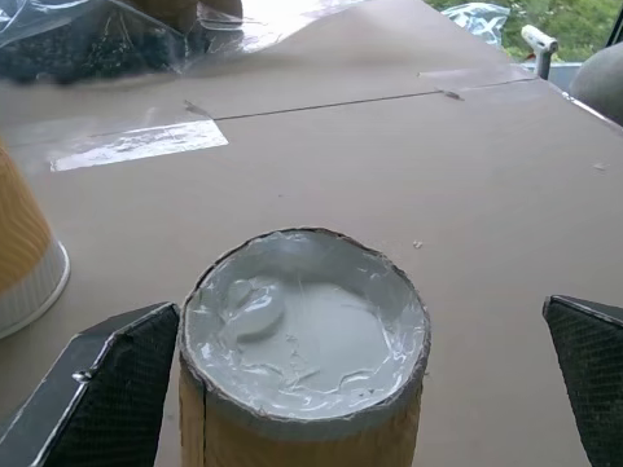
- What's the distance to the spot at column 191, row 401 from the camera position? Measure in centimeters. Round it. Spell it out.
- Nine centimetres.
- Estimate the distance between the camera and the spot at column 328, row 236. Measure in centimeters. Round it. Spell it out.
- Eleven centimetres.
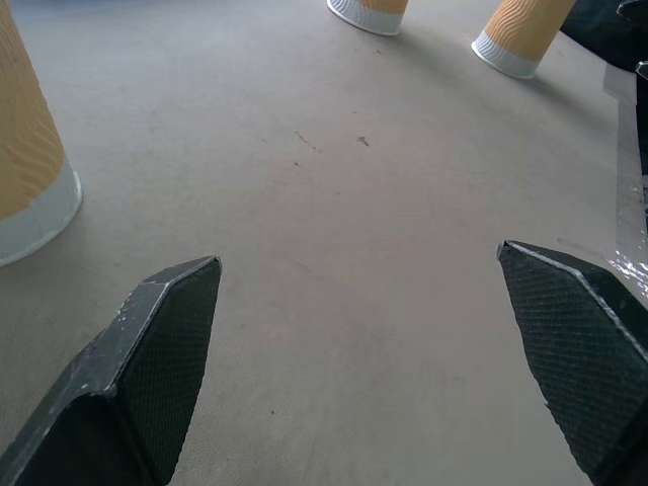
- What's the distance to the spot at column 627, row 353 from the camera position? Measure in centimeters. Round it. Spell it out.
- Six centimetres.
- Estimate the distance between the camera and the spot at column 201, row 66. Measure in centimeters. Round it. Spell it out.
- Twenty-three centimetres.
